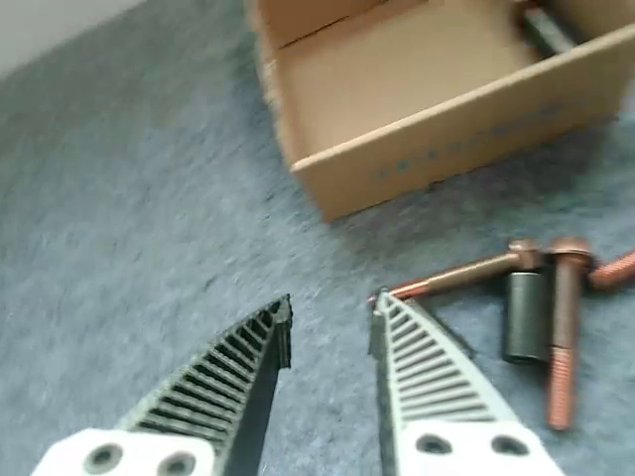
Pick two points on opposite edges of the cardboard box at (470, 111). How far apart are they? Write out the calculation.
Physical size ≈ 16.1 cm
Edges: (272, 111), (615, 111)
Size in pixels = 615 − 272 = 343 px
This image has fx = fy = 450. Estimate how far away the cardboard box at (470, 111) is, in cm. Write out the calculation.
Distance = focal length × physical size ÷ size in pixels = 450 × 16.1 ÷ 343 = 21.1 cm
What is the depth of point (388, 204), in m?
0.231
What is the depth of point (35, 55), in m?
0.421
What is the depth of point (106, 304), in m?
0.266
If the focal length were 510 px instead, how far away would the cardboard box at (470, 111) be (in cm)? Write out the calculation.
Distance = focal length × physical size ÷ size in pixels = 510 × 16.1 ÷ 343 = 23.9 cm
